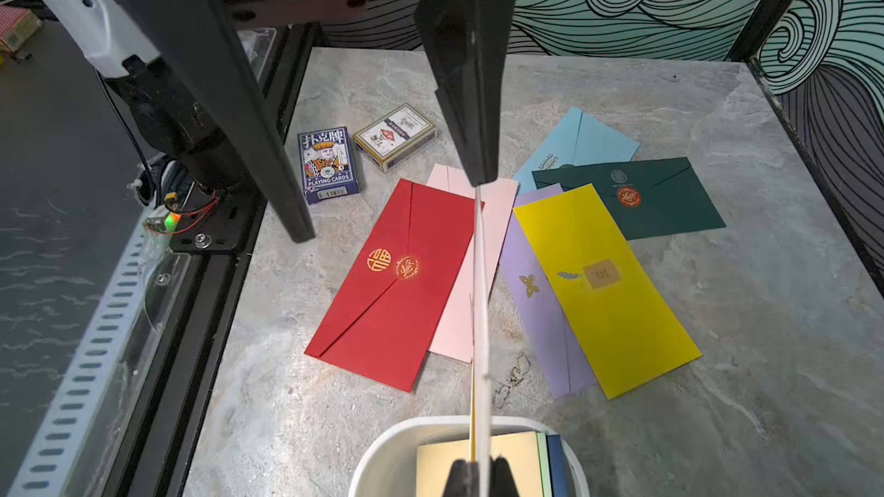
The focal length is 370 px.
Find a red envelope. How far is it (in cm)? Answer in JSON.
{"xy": [394, 283], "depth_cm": 38.6}
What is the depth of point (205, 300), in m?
0.369
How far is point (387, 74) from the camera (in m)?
0.543
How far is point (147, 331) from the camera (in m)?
0.351
